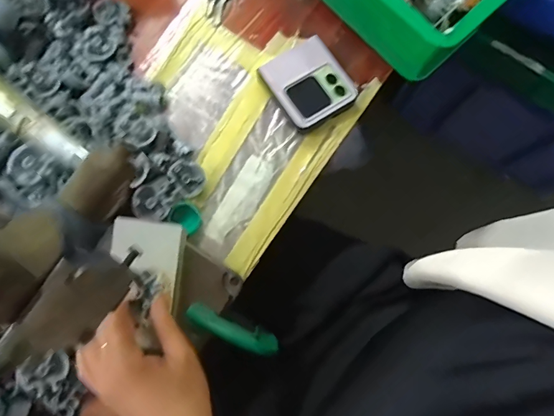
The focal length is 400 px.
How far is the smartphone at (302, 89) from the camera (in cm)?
42.5
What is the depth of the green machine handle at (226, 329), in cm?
36.3
